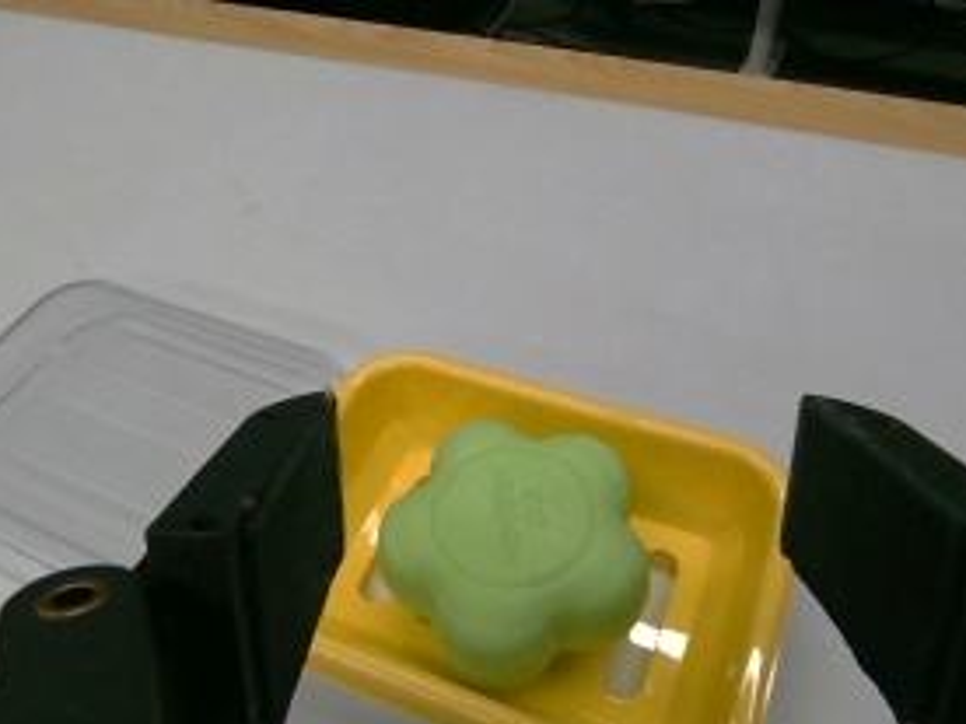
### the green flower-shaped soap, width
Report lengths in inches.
2.4 inches

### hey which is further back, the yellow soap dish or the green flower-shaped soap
The yellow soap dish

